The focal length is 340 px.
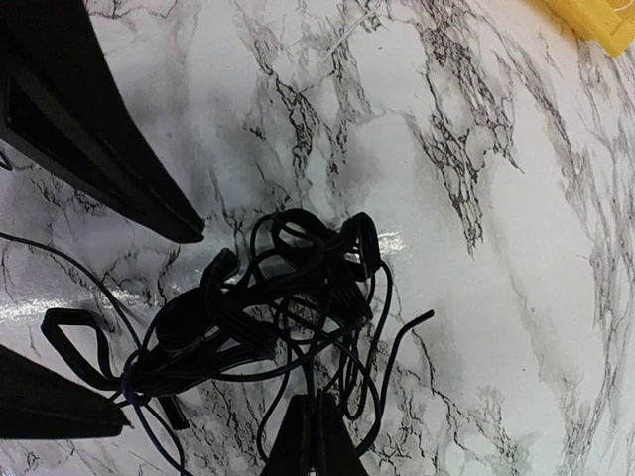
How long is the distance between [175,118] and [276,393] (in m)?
0.128

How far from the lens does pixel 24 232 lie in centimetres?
12.5

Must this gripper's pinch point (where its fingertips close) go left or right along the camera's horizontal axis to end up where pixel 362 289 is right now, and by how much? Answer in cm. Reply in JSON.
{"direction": "right", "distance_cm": 2.2}

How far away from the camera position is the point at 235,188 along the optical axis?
0.459ft

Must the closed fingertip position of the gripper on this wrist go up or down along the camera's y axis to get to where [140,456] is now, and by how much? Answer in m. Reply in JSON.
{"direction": "down", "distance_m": 0.055}

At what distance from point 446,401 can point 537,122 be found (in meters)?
0.164

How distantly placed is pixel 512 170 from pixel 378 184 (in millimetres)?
80

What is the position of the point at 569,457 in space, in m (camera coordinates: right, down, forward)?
(0.189, 0.162, 0.161)

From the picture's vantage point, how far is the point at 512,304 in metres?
0.155

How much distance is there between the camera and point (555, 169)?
16.3cm

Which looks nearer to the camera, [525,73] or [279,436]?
[279,436]

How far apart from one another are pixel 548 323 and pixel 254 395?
0.536 feet

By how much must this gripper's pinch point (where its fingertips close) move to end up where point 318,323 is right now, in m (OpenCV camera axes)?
(0.003, -0.017, 0.037)

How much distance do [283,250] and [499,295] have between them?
0.365 feet

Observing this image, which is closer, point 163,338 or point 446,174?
point 163,338

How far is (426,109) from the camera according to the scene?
153mm

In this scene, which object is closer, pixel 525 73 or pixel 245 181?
pixel 245 181

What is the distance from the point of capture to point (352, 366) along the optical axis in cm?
14.3

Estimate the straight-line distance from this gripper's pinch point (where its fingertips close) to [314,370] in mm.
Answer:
48

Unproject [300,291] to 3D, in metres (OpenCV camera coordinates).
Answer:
(-0.003, 0.020, 0.122)

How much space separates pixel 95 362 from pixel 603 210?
306 mm

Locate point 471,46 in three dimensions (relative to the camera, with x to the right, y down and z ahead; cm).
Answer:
(9.3, -10.8, 15.9)

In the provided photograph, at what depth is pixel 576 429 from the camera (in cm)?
16.2

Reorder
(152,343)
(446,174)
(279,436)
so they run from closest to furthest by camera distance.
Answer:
(279,436), (152,343), (446,174)

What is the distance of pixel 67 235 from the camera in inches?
5.07

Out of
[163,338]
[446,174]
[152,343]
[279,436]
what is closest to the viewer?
[279,436]

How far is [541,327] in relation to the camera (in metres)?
0.158
